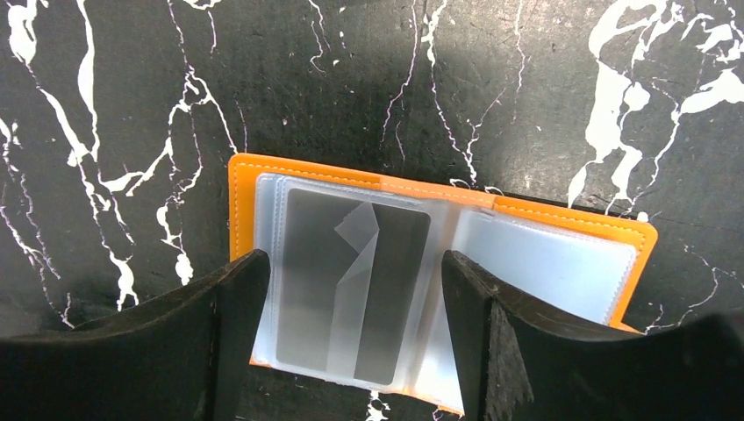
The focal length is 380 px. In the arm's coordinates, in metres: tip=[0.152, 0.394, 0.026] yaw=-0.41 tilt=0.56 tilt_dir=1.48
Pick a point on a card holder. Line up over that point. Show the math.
Card holder: at (354, 230)
Where the gripper would land: (353, 257)
Error right in the image ≈ 0.002 m
Error up in the image ≈ 0.012 m
Image right, in the arm's axes = (cos(yaw), sin(yaw)) = (cos(-0.41), sin(-0.41)) = (0.917, -0.399)
Image up, in the arm's axes = (-sin(yaw), cos(yaw)) = (0.399, 0.917)
Move = error right × image right + error up × image up = 0.002 × (0.917, -0.399) + 0.012 × (0.399, 0.917) = (0.007, 0.010) m
New position = tip + move = (0.152, 0.394) + (0.007, 0.010) = (0.159, 0.404) m
Length of the move = √(0.007² + 0.010²) = 0.012 m
Lined up to begin with (within 0.02 m)? 0.012 < 0.02, so yes
